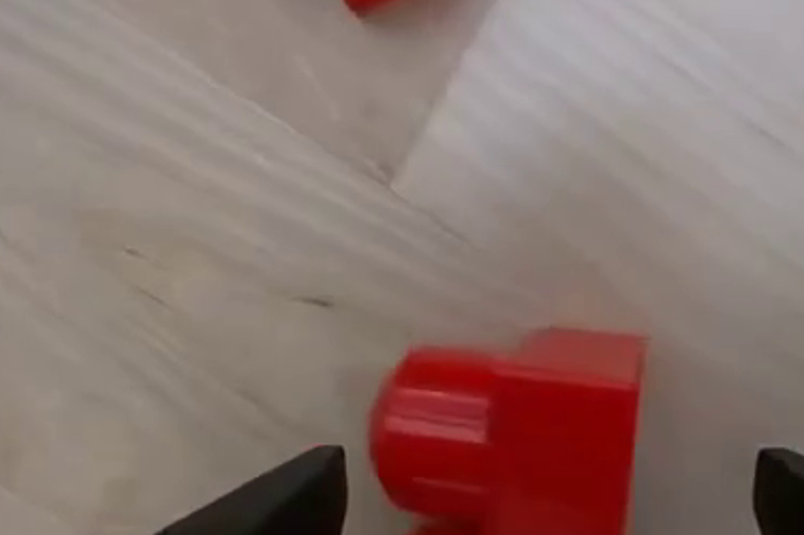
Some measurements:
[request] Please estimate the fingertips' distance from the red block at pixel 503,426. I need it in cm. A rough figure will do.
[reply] The fingertips are 2 centimetres from the red block at pixel 503,426.
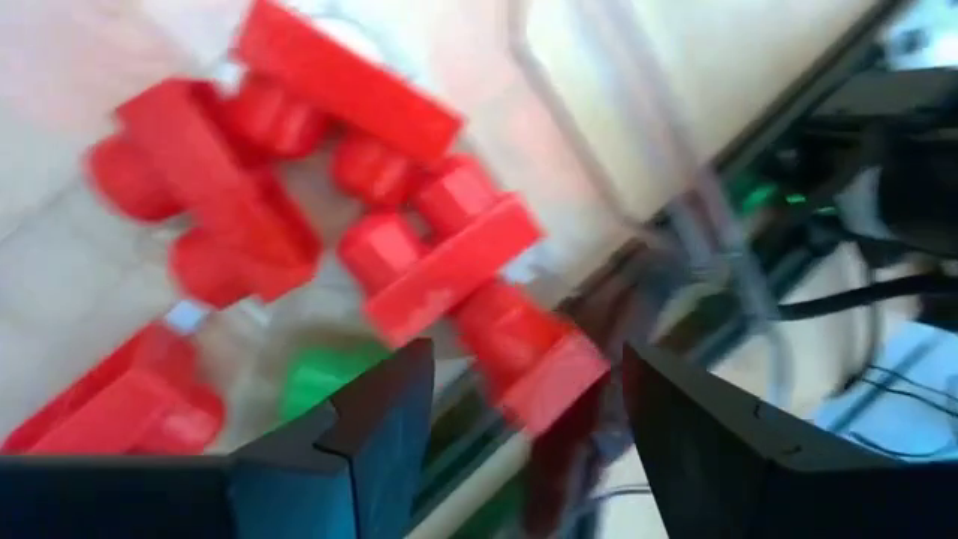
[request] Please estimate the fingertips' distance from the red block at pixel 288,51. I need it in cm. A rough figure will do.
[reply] The fingertips are 10 centimetres from the red block at pixel 288,51.
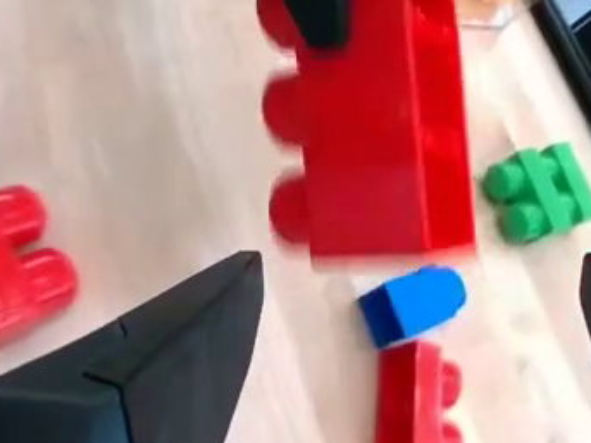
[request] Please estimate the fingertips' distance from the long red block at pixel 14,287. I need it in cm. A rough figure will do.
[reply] The fingertips are 18 centimetres from the long red block at pixel 14,287.
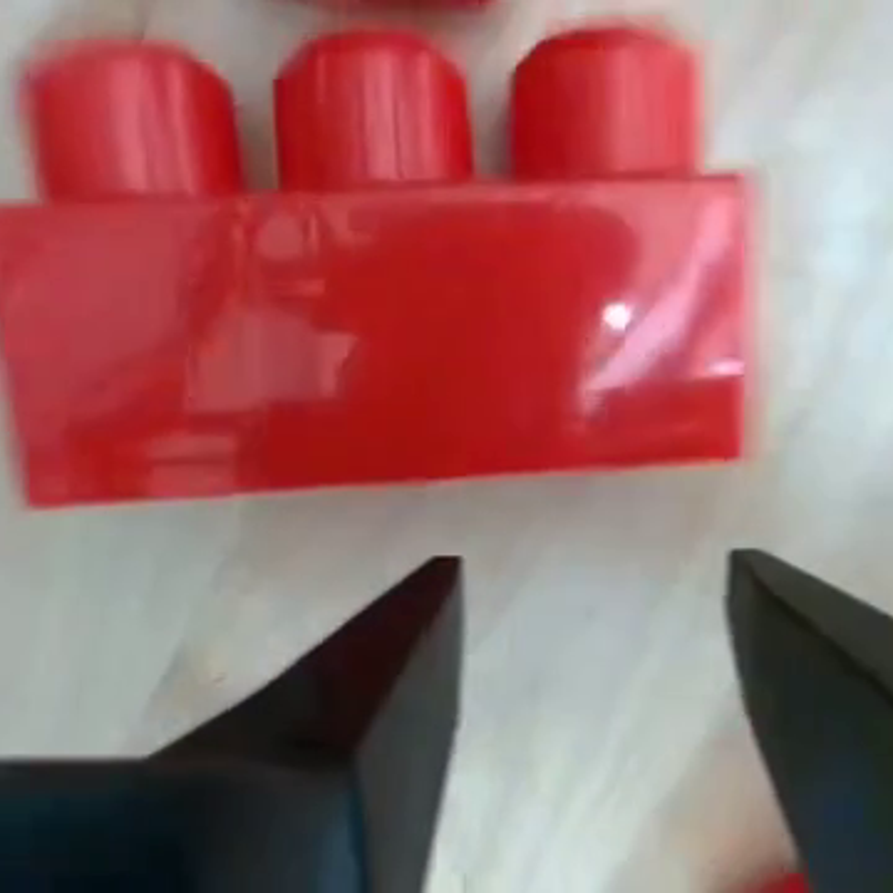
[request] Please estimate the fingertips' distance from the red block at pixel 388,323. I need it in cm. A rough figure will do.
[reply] The fingertips are 4 centimetres from the red block at pixel 388,323.
